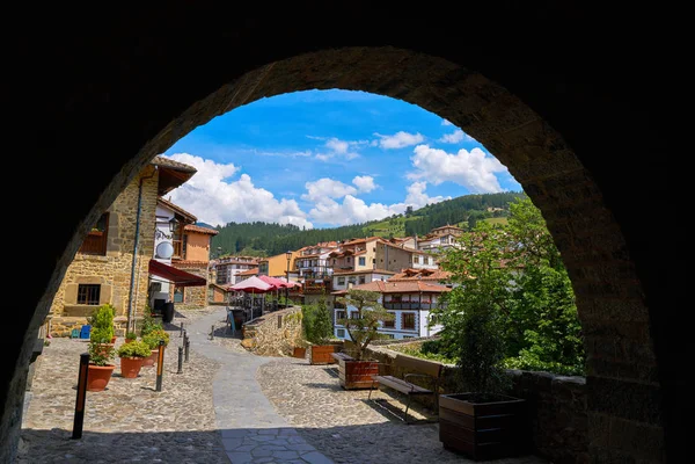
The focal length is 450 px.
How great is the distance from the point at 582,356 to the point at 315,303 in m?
34.0

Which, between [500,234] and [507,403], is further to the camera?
[500,234]

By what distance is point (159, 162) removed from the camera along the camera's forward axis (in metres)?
13.6

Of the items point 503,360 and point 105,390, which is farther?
point 105,390

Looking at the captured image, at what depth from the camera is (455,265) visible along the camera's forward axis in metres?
12.8

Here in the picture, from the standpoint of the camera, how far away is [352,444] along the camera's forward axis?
5750mm

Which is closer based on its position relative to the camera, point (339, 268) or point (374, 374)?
point (374, 374)

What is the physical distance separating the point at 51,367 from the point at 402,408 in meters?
6.53

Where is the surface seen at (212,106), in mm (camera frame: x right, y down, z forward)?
(-657, -612, 2193)

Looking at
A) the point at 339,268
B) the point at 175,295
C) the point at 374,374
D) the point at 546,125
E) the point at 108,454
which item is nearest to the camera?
the point at 546,125

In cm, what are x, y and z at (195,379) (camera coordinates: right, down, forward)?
(-322, 313, 953)

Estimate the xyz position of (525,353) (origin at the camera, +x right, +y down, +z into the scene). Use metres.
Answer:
(3.76, 2.56, 9.52)

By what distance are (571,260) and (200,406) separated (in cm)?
636

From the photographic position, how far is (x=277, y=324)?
19.5 meters

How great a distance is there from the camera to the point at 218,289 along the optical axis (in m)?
49.7

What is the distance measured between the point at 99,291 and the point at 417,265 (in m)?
48.2

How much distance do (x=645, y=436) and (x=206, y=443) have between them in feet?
15.1

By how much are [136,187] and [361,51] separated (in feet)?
43.6

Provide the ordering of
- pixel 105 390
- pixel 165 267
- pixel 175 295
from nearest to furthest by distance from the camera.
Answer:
pixel 105 390, pixel 165 267, pixel 175 295

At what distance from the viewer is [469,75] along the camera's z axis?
243 cm

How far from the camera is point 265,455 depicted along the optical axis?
506cm

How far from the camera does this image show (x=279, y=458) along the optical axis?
4.96 metres

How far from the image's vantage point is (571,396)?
16.3 ft
